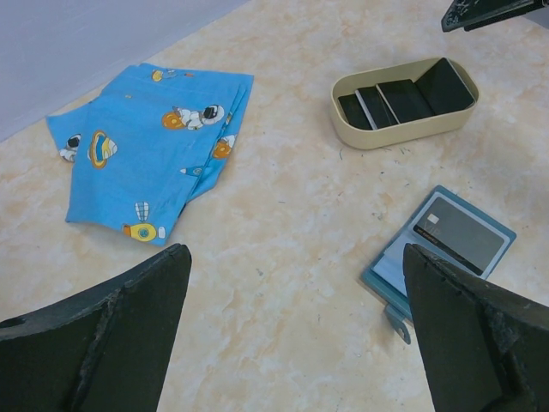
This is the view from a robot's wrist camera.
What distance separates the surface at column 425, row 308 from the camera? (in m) 0.119 m
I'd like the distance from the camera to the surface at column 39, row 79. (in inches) 20.7 in
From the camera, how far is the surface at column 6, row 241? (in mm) 459 mm
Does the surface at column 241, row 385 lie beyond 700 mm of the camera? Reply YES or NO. NO
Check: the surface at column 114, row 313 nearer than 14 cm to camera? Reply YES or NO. YES
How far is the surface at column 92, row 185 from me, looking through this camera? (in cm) 43.2 cm
